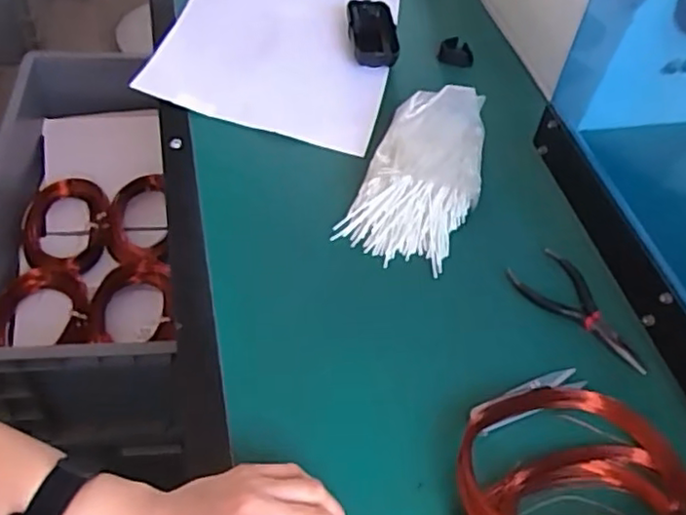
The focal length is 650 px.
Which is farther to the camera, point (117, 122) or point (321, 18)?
point (117, 122)

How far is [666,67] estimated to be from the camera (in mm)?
681

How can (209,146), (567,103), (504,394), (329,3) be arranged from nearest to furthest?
(504,394) → (209,146) → (567,103) → (329,3)

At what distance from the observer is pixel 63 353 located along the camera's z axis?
751 mm

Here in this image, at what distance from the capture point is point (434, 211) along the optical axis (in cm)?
59.2

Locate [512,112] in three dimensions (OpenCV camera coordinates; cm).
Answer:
(18.2, -15.6, 70.5)

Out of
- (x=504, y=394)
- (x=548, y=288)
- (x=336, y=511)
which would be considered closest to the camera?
(x=336, y=511)

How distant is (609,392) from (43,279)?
0.766 metres

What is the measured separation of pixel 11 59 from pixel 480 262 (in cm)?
189.6

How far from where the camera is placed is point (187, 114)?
2.160 ft

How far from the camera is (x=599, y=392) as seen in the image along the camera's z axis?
49.5cm

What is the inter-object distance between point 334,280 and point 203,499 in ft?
0.735

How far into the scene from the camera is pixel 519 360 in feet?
1.679

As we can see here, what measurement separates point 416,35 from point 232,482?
0.629 metres

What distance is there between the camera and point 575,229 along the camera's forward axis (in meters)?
0.612

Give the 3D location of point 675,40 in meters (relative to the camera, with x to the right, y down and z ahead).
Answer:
(0.332, -0.216, 0.659)

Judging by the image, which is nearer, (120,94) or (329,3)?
(329,3)

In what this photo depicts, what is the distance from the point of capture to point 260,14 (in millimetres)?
783

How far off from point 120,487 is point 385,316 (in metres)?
0.236

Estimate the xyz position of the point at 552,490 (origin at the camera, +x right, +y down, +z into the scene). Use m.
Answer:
(0.142, 0.158, 0.445)

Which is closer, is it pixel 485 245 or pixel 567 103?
pixel 485 245

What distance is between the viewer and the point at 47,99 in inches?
45.39

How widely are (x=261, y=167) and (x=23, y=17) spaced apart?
163.8 cm
